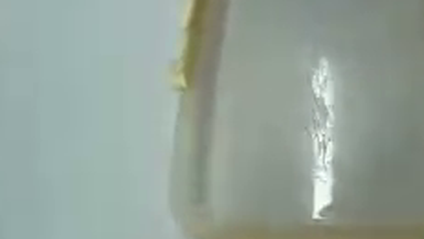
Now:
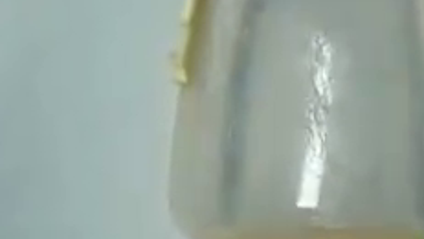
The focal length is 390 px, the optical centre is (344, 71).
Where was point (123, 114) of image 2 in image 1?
[84, 58]
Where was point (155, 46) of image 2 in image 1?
out of view
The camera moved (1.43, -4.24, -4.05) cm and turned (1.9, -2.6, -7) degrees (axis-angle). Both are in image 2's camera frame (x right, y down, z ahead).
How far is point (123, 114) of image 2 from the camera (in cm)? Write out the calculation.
Match in image 1: (84, 58)
Lens distortion: too large to triangulate
Depth ≈ 20.7 cm
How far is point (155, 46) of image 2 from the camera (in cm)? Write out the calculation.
Match in image 1: out of view, so can't triangulate
Depth ≈ 23.0 cm
